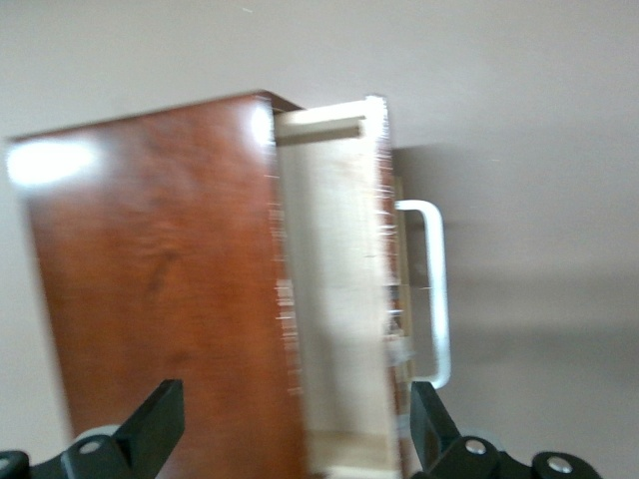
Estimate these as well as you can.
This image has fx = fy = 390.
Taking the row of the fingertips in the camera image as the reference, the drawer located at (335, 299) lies above it.
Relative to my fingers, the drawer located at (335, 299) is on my right.
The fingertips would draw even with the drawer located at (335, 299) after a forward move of 19 cm.
